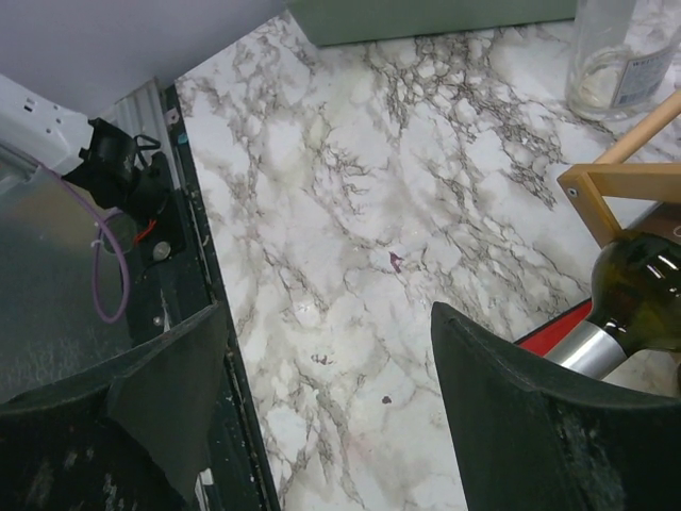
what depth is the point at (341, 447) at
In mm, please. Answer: 410 mm.
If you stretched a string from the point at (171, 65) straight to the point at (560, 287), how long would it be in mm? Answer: 737 mm.
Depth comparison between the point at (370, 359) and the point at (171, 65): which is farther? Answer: The point at (171, 65).
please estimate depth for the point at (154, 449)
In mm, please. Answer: 92 mm.
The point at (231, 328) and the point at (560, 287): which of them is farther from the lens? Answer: The point at (231, 328).
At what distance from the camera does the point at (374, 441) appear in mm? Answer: 402 mm.
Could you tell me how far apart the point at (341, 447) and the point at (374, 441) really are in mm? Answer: 35 mm.
